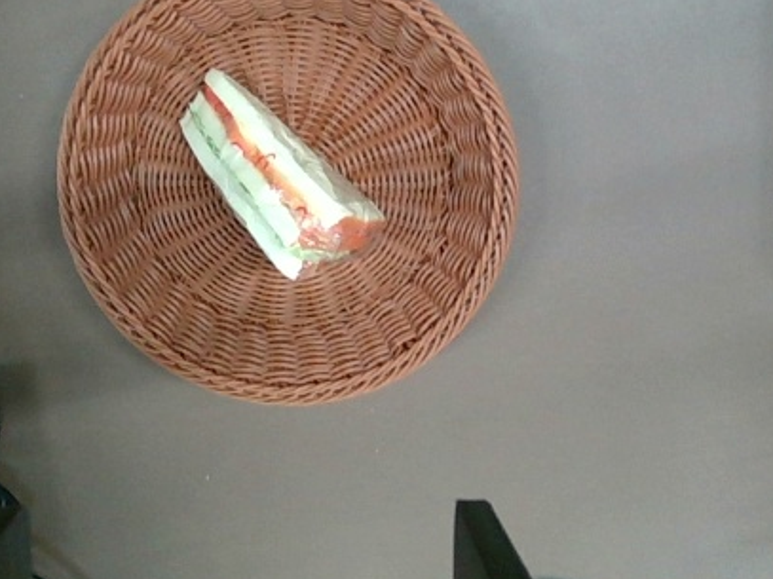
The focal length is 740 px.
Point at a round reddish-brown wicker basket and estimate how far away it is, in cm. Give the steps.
Location: (114, 230)
Opposite edges: (124, 15), (449, 340)
Size in pixels = √((449 - 124)² + (340 - 15)²) = 460 px
Real size ≈ 29.2 cm
Depth = focal length · real size / size in pixels = 740 · 29.2 / 460 = 47.0 cm
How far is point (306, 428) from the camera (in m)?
0.56
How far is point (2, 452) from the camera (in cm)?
56.2
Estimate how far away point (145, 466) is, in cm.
56.7
